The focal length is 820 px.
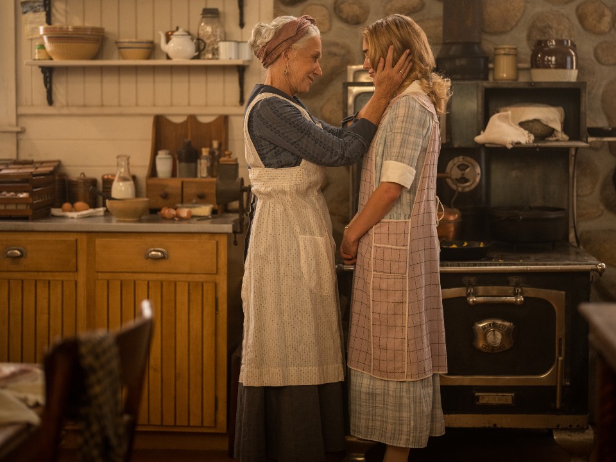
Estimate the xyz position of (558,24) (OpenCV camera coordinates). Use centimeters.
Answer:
(110, -91, 358)

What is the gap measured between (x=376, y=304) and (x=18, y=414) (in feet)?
4.32

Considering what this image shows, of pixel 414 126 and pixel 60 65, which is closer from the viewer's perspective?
pixel 414 126

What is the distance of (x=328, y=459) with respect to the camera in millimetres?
3282

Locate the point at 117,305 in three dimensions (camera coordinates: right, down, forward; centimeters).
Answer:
(-75, 30, 329)

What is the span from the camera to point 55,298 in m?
3.32

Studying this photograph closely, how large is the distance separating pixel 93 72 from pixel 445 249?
193 cm

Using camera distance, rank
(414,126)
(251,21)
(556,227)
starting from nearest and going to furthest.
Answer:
1. (414,126)
2. (556,227)
3. (251,21)

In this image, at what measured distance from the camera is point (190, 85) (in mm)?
3854

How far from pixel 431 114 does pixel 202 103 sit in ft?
5.24

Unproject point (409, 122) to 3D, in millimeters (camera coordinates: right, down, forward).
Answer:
(305, -326, 2473)

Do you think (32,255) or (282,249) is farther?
(32,255)

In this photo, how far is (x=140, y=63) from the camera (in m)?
3.71

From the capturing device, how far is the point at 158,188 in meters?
3.72

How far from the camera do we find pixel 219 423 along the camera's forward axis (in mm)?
3299

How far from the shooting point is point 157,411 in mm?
3313

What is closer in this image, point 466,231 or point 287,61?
point 287,61

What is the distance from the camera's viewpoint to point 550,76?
335 centimetres

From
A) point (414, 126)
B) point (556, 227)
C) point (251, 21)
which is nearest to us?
point (414, 126)

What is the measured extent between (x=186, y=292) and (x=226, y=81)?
43.7 inches

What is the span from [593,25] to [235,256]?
1857 millimetres

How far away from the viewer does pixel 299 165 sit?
2.66 meters

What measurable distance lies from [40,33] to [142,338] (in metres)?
2.73
